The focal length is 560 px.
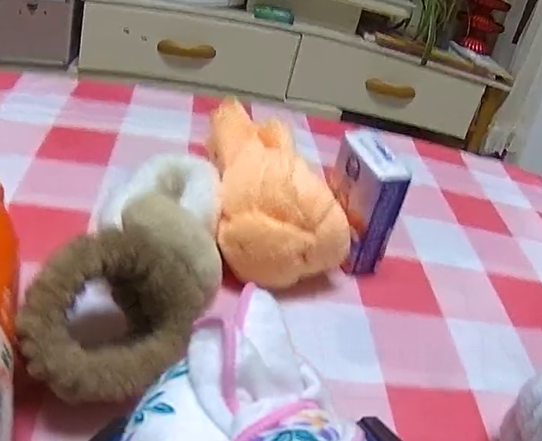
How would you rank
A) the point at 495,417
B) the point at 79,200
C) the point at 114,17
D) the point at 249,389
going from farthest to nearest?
the point at 114,17
the point at 79,200
the point at 495,417
the point at 249,389

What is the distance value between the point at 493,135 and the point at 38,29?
1.191 meters

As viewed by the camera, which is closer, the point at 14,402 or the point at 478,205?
the point at 14,402

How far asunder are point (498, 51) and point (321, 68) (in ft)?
2.138

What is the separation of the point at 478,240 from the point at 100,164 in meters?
0.273

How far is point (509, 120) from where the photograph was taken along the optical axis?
1.415m

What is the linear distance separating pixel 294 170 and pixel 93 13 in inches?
44.66

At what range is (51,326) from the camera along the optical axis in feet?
0.607

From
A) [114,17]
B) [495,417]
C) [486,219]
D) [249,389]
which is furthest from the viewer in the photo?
[114,17]

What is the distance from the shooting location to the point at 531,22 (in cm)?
134.7

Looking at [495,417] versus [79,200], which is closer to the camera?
[495,417]

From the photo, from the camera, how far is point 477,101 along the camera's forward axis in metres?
1.430

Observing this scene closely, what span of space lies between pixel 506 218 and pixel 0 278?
0.392m

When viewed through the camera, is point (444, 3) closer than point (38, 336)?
No

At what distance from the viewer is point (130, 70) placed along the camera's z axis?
1.309 metres

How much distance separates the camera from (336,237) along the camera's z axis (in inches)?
11.13

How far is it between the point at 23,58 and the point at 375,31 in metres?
0.870

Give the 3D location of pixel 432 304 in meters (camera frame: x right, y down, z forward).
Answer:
(0.095, 0.048, 0.320)

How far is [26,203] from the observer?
0.309 meters

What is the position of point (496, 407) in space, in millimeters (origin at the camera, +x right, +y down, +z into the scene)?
(117, 92, 261)

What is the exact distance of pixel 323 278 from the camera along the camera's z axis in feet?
1.036

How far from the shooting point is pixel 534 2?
1446 millimetres

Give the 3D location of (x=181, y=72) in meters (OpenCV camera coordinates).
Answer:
(-0.213, -0.360, 1.326)
